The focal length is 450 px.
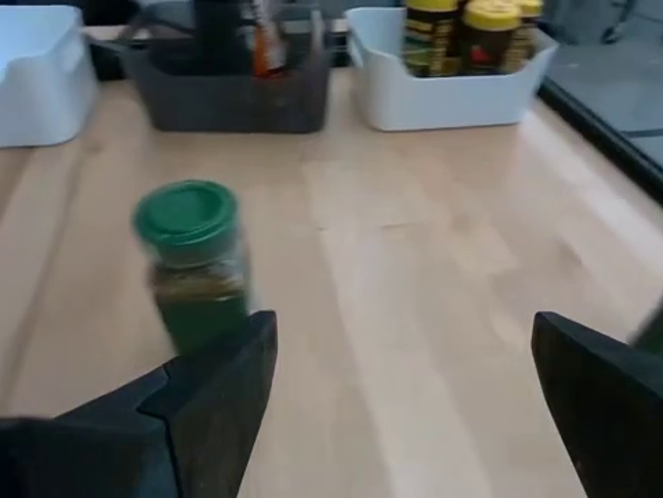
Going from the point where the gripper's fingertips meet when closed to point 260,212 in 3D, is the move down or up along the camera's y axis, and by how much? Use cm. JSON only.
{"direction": "up", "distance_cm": 4.9}

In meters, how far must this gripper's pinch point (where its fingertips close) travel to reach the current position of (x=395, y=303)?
0.191

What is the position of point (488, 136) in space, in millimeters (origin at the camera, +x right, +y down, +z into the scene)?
(164, -118, 458)

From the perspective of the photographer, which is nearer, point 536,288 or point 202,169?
point 536,288

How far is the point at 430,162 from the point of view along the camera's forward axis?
0.419 meters

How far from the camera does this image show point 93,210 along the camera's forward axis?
0.365 m

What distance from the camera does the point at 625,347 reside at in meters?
0.080

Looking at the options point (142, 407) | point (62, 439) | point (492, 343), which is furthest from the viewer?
point (492, 343)

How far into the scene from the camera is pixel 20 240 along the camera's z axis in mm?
340

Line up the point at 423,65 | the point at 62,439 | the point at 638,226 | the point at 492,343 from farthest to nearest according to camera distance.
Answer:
the point at 423,65, the point at 638,226, the point at 492,343, the point at 62,439

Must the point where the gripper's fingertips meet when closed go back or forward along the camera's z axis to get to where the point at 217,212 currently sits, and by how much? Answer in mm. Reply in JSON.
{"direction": "forward", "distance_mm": 90}

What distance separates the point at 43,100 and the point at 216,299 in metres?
0.316

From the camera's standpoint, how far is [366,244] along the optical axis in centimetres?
33.8

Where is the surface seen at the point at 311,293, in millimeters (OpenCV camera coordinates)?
(-13, 30, 303)

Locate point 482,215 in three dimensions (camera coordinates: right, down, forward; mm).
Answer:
(126, -28, 364)

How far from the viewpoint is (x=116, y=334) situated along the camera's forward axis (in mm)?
280

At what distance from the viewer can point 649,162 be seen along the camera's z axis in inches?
15.43

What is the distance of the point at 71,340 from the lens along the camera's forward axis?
10.88 inches

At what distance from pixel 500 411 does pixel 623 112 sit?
9.094 feet

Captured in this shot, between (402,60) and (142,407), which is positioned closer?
(142,407)

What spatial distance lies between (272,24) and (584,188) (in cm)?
31.8

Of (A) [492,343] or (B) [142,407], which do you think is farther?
(A) [492,343]

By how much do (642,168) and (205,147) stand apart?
0.408 m

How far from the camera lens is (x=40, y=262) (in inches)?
12.76

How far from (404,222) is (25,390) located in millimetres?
266

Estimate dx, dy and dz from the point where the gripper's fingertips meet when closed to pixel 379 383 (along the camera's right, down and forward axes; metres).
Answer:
(0.009, 0.058, 0.146)

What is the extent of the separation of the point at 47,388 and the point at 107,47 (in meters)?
0.411
